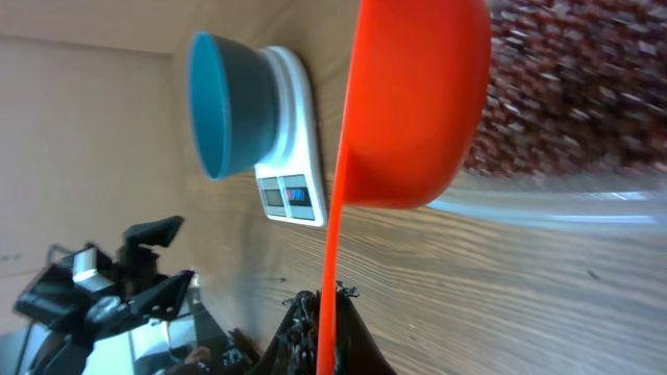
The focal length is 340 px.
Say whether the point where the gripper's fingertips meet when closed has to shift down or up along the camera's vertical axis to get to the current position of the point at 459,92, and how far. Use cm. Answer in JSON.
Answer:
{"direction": "up", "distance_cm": 6.2}

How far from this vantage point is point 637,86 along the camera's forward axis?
13.1 cm

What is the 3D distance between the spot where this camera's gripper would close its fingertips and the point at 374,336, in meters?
0.283

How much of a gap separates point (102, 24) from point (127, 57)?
0.686ft

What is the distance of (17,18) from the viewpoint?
72.8cm

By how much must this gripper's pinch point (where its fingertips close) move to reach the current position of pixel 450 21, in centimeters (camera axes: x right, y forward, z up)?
(3.4, 0.1, 8.2)

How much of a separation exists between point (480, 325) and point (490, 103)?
157 millimetres

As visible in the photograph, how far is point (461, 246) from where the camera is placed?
0.245 m

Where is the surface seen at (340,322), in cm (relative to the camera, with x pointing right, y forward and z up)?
(0.2, 7.3, -3.0)

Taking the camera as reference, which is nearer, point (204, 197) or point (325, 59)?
point (325, 59)

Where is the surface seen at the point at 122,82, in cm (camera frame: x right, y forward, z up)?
(-61.1, 98.4, 30.3)

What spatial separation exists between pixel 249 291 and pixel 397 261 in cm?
45.8

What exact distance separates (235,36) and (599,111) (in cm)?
55.8

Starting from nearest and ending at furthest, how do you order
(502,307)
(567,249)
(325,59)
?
(567,249) < (502,307) < (325,59)

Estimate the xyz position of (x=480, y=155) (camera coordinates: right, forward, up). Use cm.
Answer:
(8.2, 18.4, 1.7)

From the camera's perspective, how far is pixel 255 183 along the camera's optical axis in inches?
22.51

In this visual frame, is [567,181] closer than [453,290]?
Yes

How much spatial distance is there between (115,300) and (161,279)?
6.2 centimetres

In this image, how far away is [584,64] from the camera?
0.145 m

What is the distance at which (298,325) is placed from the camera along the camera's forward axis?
0.072m

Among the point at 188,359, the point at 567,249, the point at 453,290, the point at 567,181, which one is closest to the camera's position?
the point at 567,181

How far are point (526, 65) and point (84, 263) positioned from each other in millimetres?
499

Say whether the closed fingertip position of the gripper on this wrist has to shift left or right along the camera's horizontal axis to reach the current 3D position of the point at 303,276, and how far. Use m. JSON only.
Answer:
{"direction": "left", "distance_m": 0.037}

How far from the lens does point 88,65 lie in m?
0.932

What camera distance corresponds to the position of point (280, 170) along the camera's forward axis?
0.431 metres

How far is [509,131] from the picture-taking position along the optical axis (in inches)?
6.74

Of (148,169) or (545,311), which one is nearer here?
(545,311)
